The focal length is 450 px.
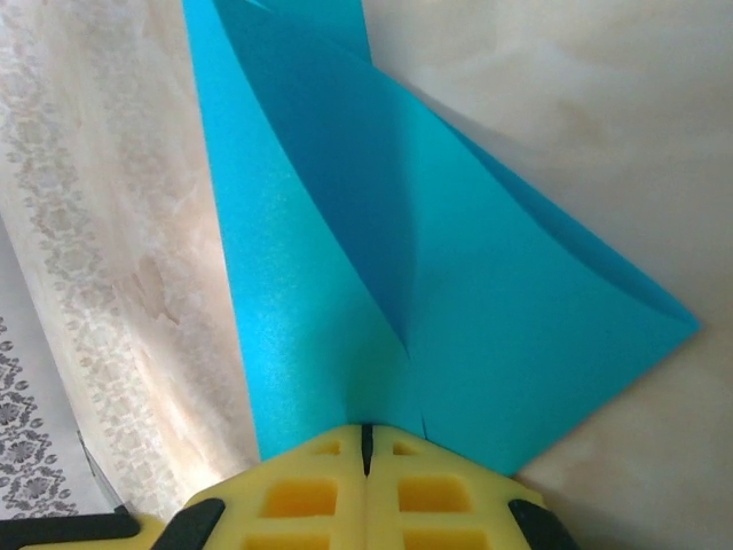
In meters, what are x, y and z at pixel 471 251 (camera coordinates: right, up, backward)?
(0.014, 0.004, -0.061)

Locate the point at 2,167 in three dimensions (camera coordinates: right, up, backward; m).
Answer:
(-0.331, 0.102, -0.406)

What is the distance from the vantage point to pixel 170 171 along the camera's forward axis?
132 mm

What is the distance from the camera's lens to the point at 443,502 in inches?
2.82

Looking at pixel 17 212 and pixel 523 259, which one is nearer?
pixel 523 259

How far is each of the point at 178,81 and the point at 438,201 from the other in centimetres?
8.5

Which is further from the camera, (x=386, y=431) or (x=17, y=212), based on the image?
(x=17, y=212)

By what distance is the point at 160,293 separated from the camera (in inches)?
6.82

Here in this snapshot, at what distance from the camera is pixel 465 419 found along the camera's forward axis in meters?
0.072

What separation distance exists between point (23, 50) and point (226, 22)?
225 mm

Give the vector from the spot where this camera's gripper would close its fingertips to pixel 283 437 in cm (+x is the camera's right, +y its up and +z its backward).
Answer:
(-1.9, 0.0, -0.8)

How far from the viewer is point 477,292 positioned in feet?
0.205

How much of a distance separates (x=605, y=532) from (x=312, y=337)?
55mm

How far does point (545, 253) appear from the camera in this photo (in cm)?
5.4

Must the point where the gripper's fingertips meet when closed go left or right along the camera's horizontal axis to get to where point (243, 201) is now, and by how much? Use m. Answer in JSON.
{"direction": "left", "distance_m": 0.023}

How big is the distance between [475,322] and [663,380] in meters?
0.023

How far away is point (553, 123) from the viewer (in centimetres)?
5.0

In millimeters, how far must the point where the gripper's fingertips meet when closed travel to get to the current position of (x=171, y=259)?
100

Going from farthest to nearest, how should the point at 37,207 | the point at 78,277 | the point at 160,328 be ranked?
the point at 37,207, the point at 78,277, the point at 160,328

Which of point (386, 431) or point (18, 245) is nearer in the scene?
point (386, 431)

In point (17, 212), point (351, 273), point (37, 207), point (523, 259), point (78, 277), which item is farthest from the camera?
point (17, 212)

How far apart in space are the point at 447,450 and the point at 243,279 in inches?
1.98

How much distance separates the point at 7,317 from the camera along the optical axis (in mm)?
590

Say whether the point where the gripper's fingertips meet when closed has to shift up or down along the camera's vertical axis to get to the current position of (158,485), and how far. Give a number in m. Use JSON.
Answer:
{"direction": "down", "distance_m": 0.104}

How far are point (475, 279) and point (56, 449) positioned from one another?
2.554 feet

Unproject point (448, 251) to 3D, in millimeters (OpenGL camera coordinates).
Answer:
(11, 4, -63)

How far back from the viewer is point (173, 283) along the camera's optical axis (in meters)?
0.159
